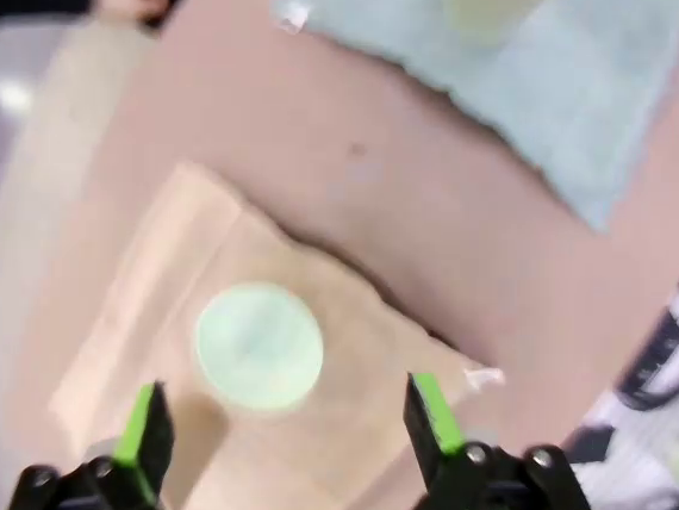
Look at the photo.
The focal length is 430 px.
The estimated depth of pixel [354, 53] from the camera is 37 cm.
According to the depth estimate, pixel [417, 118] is 37 cm from the camera.
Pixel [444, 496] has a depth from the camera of 8 cm.
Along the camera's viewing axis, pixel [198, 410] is 40 cm out.
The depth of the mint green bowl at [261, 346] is 36 cm.
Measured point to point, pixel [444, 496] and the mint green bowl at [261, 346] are 30 cm apart.
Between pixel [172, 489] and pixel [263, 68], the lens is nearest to pixel [172, 489].
